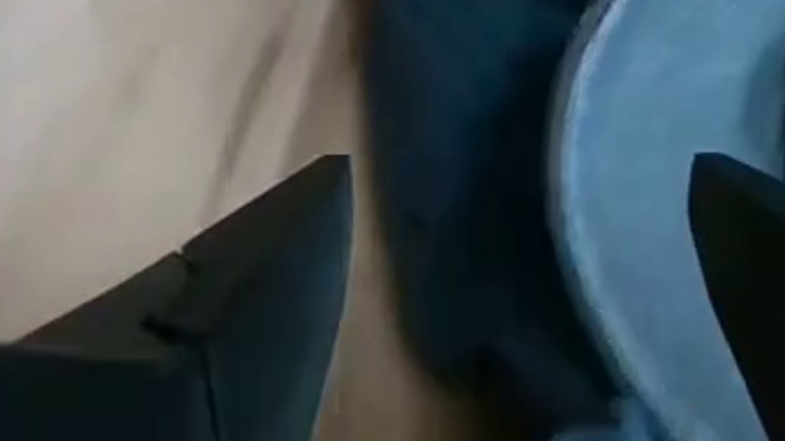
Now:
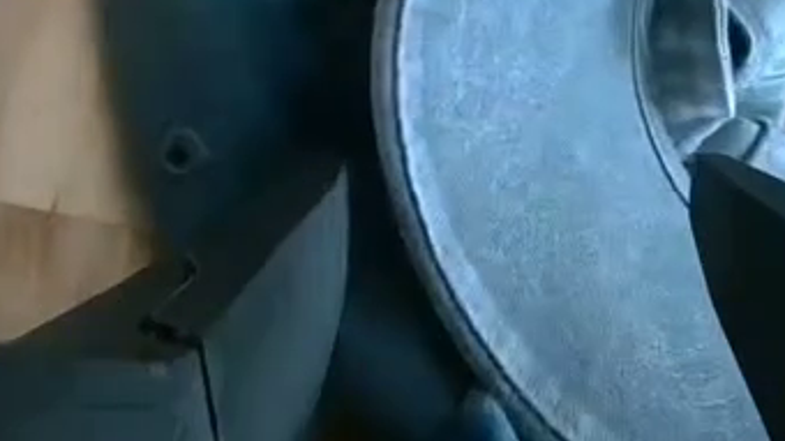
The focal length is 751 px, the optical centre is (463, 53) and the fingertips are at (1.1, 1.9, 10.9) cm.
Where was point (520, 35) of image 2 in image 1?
[663, 138]
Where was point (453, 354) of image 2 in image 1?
[604, 374]
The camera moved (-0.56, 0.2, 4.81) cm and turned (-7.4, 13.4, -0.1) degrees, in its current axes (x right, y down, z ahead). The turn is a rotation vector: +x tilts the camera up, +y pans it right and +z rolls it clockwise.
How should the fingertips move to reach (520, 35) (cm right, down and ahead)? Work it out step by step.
In image 1: (663, 138)
Lens distortion: small
Without the rotation = (663, 138) rotated by (7.4, -13.4, 0.1) degrees = (482, 39)
Disparity in x = 482 - 520 = -38 px
Pixels from centre = 482 - 463 = 19 px
Depth = (focal length * move right - pixels from centre * move ahead) / disparity = (751 * (-0.56) - 19 * 4.81) / (-38) = (-420.56 - 91.39) / (-38) = -511.95 / (-38) = 13.5 cm
Right of the camera = (x - centre x) * depth / focal length = (520 - 463) * 13.5 / 751 = 1.0 cm
Down from the camera = (y - centre y) * depth / focal length = (35 - 53) * 13.5 / 751 = -0.3 cm
Offset = (right, down, depth) - fingertips = (1.0, -0.3, 13.5) - (1.1, 1.9, 10.9) = (-0.1, -2.2, 2.6) cm
Would the fingertips close on that exact spot? no
